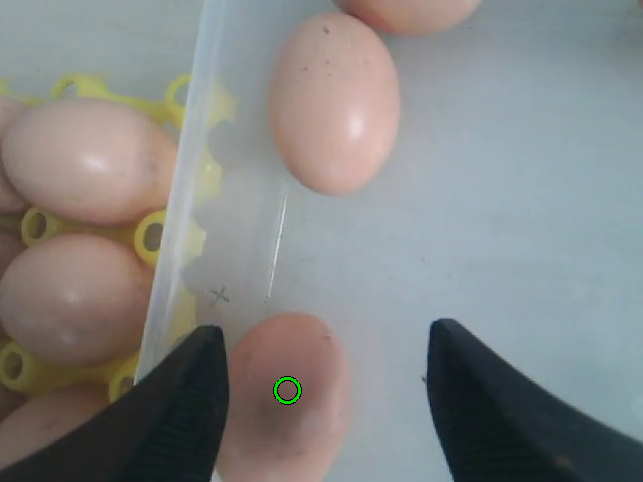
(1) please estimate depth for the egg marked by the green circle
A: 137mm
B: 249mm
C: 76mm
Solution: A: 137mm
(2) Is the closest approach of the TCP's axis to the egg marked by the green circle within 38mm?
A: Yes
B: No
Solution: A: Yes
